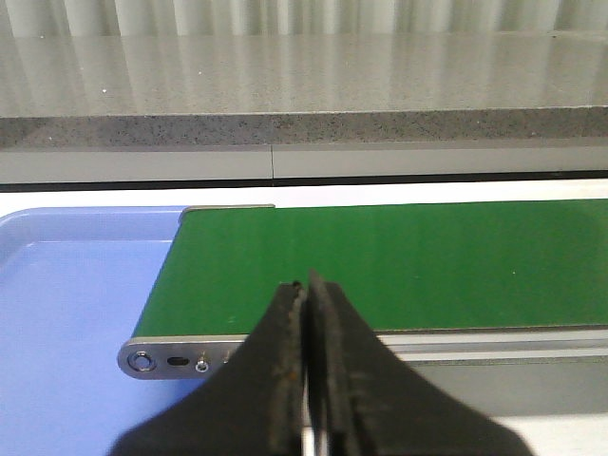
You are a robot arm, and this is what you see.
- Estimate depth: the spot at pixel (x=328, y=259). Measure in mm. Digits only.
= 326
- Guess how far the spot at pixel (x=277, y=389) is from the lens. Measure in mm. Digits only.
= 67
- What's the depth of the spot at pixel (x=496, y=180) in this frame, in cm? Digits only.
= 59.8
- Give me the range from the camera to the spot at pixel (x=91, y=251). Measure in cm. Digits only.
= 45.6
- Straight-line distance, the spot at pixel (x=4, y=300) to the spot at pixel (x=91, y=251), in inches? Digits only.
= 3.3
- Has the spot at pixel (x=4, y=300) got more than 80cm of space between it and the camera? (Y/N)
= N.
